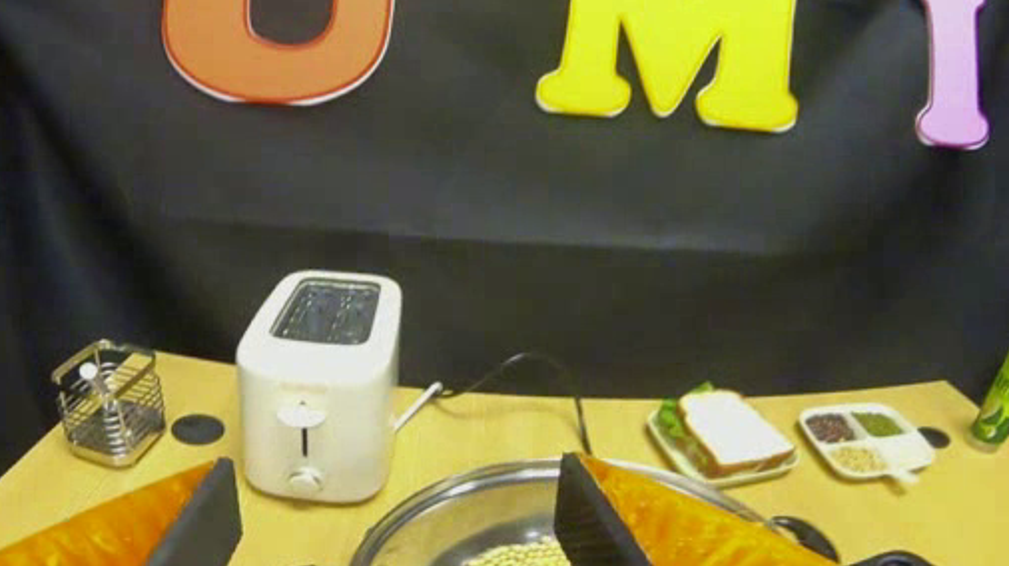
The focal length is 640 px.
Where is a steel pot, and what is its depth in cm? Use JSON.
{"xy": [403, 561], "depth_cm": 31.7}
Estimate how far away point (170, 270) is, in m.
0.782
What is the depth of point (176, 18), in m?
0.716
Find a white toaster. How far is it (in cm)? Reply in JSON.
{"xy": [316, 385], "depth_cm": 44.8}
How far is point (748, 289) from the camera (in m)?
0.781
